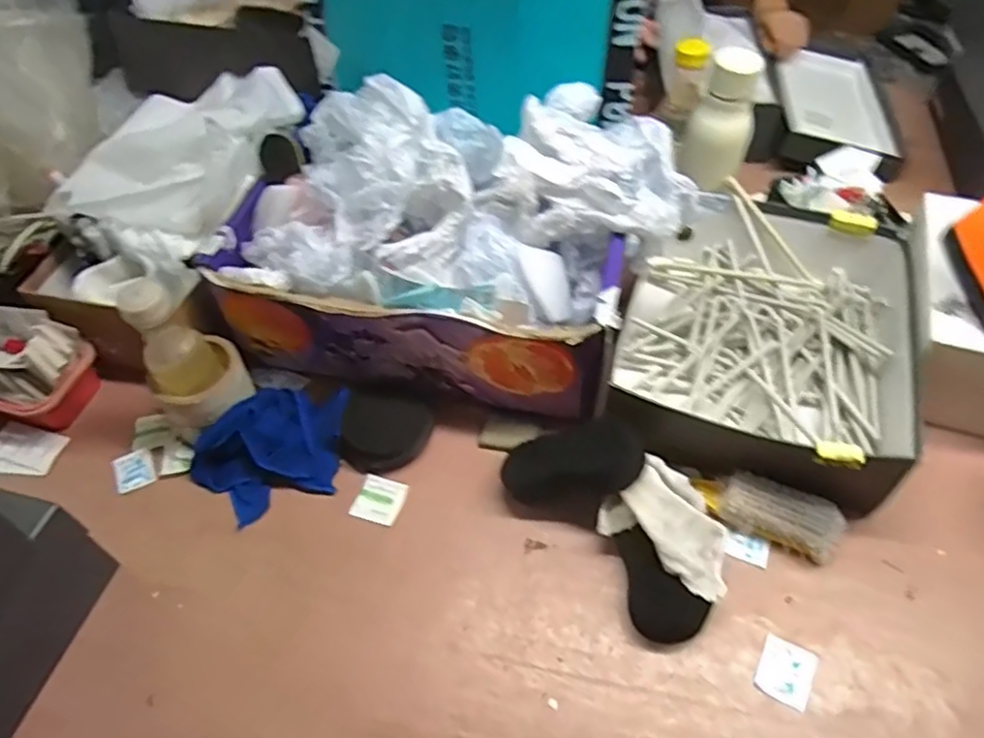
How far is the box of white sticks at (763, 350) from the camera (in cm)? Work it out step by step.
Opposite edges: (614, 350), (921, 442)
Real size ≈ 32.8 cm
Apparent size = √((921 − 614)² + (442 − 350)²) = 320 px
Focal length ≈ 660 px
Distance from the camera = focal length × real size ÷ apparent size = 660 × 32.8 ÷ 320 = 67.6 cm
